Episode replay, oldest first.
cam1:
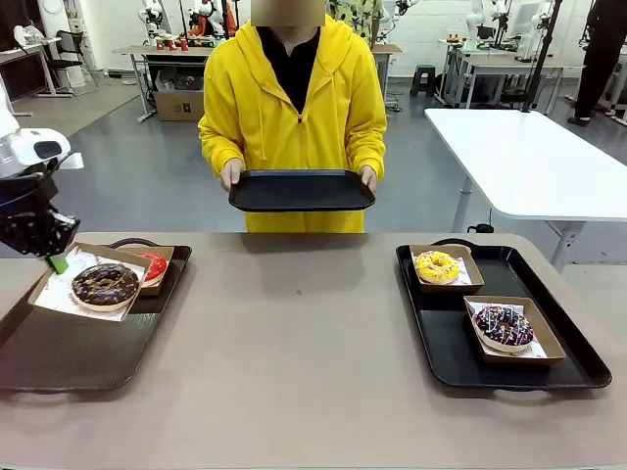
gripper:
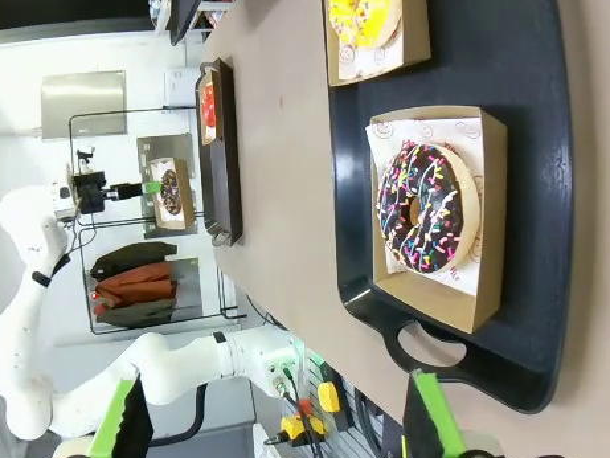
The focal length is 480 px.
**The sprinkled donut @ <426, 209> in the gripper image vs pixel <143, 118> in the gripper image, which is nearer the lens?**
That's the sprinkled donut @ <426, 209> in the gripper image.

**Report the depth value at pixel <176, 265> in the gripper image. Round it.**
Roughly 433 centimeters.

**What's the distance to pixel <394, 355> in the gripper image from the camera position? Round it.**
The camera is 39 centimeters from pixel <394, 355> in the gripper image.

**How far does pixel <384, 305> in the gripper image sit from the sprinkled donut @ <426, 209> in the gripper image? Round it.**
About 16 centimeters.

